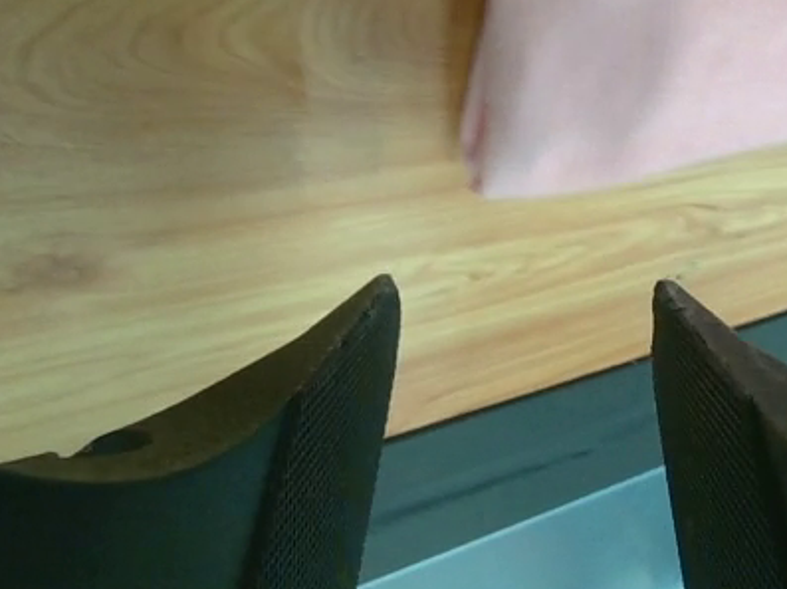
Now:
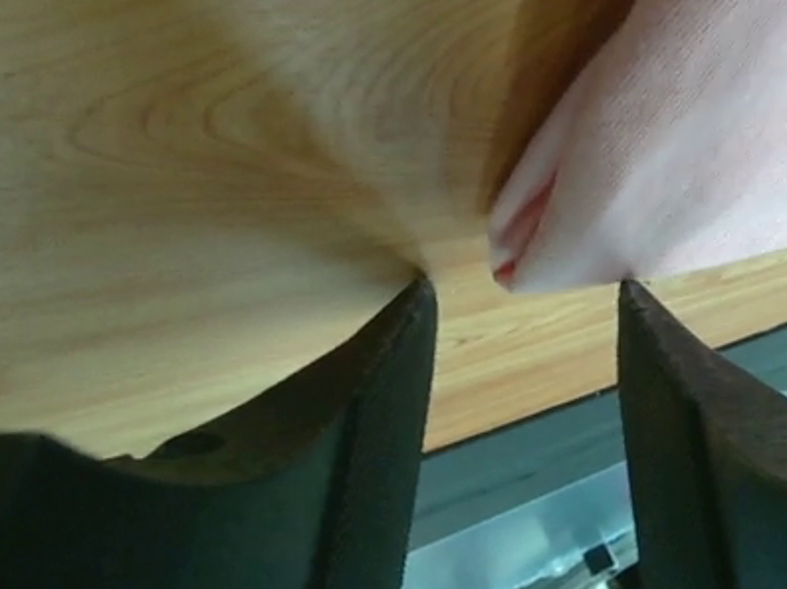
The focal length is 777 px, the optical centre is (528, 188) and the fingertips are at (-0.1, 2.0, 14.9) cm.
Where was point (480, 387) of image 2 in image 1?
[502, 337]
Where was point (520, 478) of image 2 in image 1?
[575, 456]
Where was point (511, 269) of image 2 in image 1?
[480, 176]
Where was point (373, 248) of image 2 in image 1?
[371, 164]
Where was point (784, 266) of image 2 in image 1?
out of view
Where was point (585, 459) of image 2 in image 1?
[648, 438]
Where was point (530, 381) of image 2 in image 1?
[555, 336]
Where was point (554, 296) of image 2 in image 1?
[546, 228]
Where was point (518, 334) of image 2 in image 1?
[527, 275]
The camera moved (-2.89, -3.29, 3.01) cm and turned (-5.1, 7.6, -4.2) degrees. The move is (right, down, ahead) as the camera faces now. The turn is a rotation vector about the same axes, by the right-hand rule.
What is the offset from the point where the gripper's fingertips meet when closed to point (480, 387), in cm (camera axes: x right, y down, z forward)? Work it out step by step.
Same point in image 1: (502, 337)
Lens distortion: small
With the camera's turn undone = (502, 337) rotated by (5.1, -7.6, 4.2) degrees = (390, 262)
Parallax in y = 262 - 387 = -125 px
Pixels from centre = 262 - 188 = 74 px
Depth = (focal length × move down - pixels from centre × move ahead) / parallax = (777 × (-3.29) - 74 × 3.01) / (-125) = (-2556.33 - 222.74) / (-125) = -2779.07 / (-125) = 22.2 cm
Right of the camera = (x - centre x) × depth / focal length = (480 - 528) × 22.2 / 777 = -1.4 cm
Down from the camera = (y - centre y) × depth / focal length = (387 - 188) × 22.2 / 777 = 5.7 cm
Offset = (right, down, depth) - fingertips = (-1.4, 5.7, 22.2) - (-0.1, 2.0, 14.9) = (-1.3, 3.7, 7.3) cm
Is that point where the fingertips would close? no
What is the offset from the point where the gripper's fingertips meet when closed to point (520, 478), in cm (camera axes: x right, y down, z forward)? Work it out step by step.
Same point in image 1: (575, 456)
Lens distortion: small
With the camera's turn undone = (575, 456) rotated by (5.1, -7.6, 4.2) degrees = (455, 380)
Parallax in y = 380 - 478 = -98 px
Pixels from centre = 380 - 188 = 192 px
Depth = (focal length × move down - pixels from centre × move ahead) / parallax = (777 × (-3.29) - 192 × 3.01) / (-98) = (-2556.33 - 577.92) / (-98) = -3134.25 / (-98) = 32.0 cm
Right of the camera = (x - centre x) × depth / focal length = (520 - 528) × 32.0 / 777 = -0.3 cm
Down from the camera = (y - centre y) × depth / focal length = (478 - 188) × 32.0 / 777 = 11.9 cm
Offset = (right, down, depth) - fingertips = (-0.3, 11.9, 32.0) - (-0.1, 2.0, 14.9) = (-0.2, 9.9, 17.1) cm
Is that point where the fingertips would close? no
